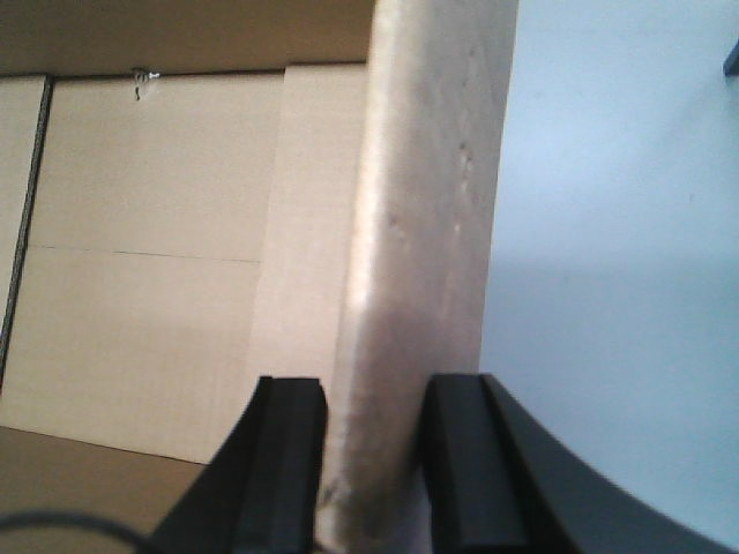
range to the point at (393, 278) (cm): 9.8
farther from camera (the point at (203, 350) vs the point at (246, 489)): point at (203, 350)
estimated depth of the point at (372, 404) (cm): 9.2
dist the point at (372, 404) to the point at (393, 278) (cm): 2.1
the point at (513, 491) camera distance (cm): 8.3
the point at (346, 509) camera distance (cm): 9.3
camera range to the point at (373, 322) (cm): 9.4
